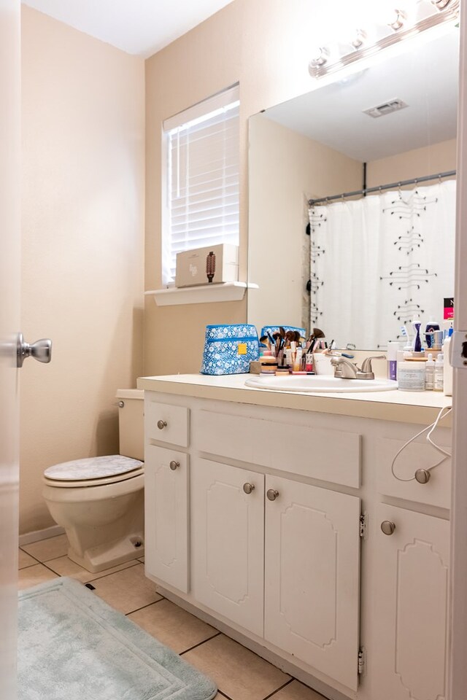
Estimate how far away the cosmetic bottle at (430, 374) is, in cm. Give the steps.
Edge pixels: (430, 352), (430, 390)
True size across the view ≈ 10.8 cm
Size in pixels = 390 - 352 = 38 px
Focal length ≈ 500 px
Distance = focal length · true size / size in pixels = 500 · 10.8 / 38 = 142.1 cm
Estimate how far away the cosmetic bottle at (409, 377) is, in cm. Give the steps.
Edge pixels: (411, 360), (411, 391)
True size across the view ≈ 8.9 cm
Size in pixels = 391 - 360 = 31 px
Distance = focal length · true size / size in pixels = 500 · 8.9 / 31 = 143.5 cm
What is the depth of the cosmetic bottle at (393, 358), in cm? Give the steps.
Edge pixels: (393, 341), (390, 380)
True size across the view ≈ 13.0 cm
Size in pixels = √((393 - 390)² + (380 - 341)²) = 39 px
Distance = focal length · true size / size in pixels = 500 · 13.0 / 39 = 166.7 cm
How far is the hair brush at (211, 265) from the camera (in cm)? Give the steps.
Edge pixels: (210, 250), (210, 283)
True size across the view ≈ 15.0 cm
Size in pixels = 283 - 250 = 33 px
Distance = focal length · true size / size in pixels = 500 · 15.0 / 33 = 227.3 cm
